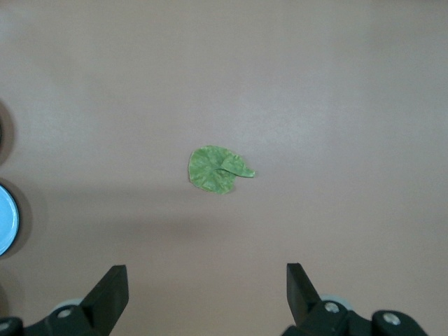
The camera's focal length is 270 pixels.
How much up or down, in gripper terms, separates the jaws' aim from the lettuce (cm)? Up 0.8cm.
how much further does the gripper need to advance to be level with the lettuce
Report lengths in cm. Approx. 45.0cm.
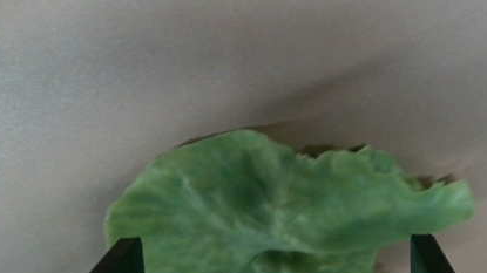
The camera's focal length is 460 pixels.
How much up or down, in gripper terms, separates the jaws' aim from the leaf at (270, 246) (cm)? Down 1.4cm.
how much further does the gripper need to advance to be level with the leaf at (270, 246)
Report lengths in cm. Approx. 2.3cm.
